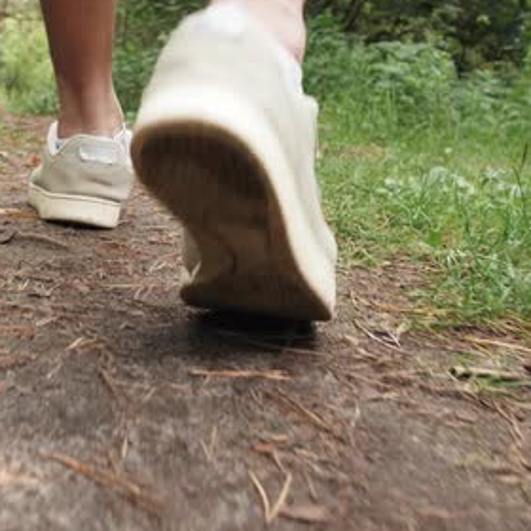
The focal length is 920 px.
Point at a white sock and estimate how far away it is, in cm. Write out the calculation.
Pixel: (238, 23)
Opposite edges: (209, 6), (302, 76)
Apparent size = √((302 − 209)² + (76 − 6)²) = 116 px
Actual size ≈ 8.7 cm
Distance = focal length × actual size ÷ apparent size = 920 × 8.7 ÷ 116 = 69.0 cm
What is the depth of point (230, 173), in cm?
62.3
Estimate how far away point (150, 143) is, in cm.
61.7
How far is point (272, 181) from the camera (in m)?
0.62
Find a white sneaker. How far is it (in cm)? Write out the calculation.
Pixel: (238, 167)
Opposite edges: (196, 16), (279, 315)
Apparent size = √((279 − 196)² + (315 − 16)²) = 310 px
Actual size ≈ 22.0 cm
Distance = focal length × actual size ÷ apparent size = 920 × 22.0 ÷ 310 = 65.3 cm
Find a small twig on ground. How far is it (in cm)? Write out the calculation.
Pixel: (110, 482)
Opposite edges: (44, 452), (162, 507)
Apparent size = √((162 − 44)² + (507 − 452)²) = 130 px
Actual size ≈ 8.0 cm
Distance = focal length × actual size ÷ apparent size = 920 × 8.0 ÷ 130 = 56.6 cm
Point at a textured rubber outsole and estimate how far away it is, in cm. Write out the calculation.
Pixel: (228, 220)
Opposite edges: (160, 120), (304, 319)
Apparent size = √((304 − 160)² + (319 − 120)²) = 246 px
Actual size ≈ 17.3 cm
Distance = focal length × actual size ÷ apparent size = 920 × 17.3 ÷ 246 = 64.7 cm
